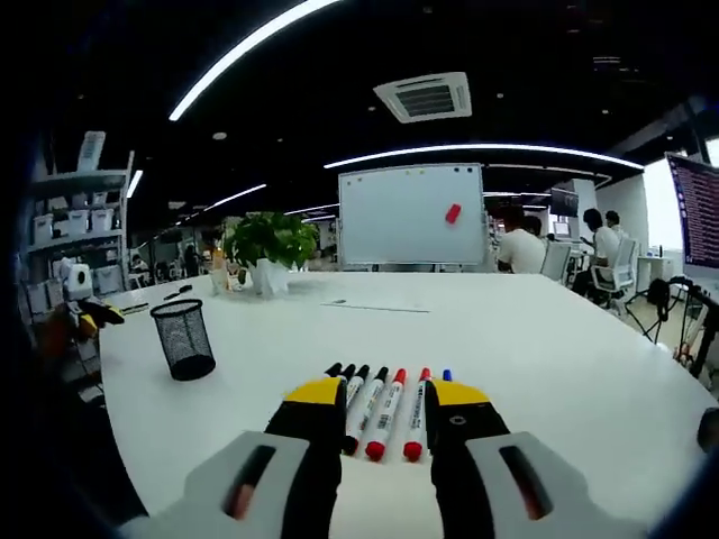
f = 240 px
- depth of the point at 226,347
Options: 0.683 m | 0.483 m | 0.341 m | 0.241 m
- 0.341 m
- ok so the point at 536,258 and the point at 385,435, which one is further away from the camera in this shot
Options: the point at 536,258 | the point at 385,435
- the point at 536,258
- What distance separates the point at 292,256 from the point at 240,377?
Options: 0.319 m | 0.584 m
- 0.584 m
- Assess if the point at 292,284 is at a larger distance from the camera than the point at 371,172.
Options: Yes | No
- No
